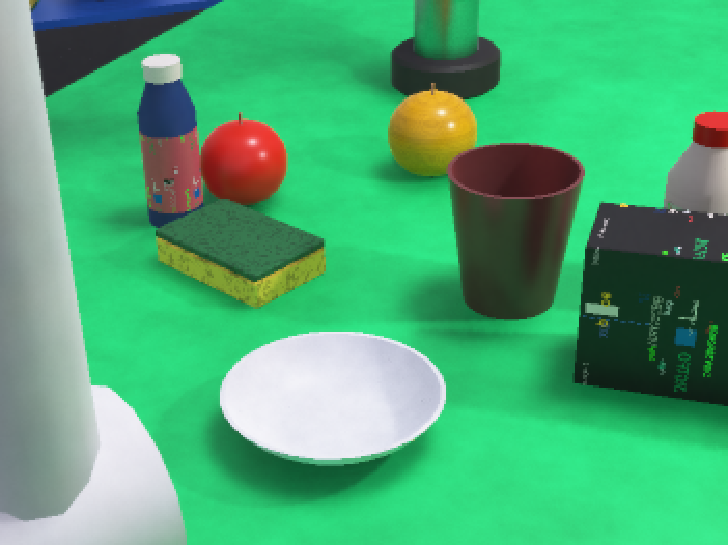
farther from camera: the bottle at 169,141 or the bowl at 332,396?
Farther: the bottle
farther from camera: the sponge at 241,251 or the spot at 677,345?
Farther: the sponge at 241,251
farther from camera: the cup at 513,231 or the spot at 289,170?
Farther: the spot at 289,170
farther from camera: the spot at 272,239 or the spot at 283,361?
Farther: the spot at 272,239
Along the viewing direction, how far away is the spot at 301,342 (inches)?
The camera is 32.6 in from the spot at 301,342.
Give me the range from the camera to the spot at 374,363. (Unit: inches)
The spot at 374,363 sits about 32.3 in away.
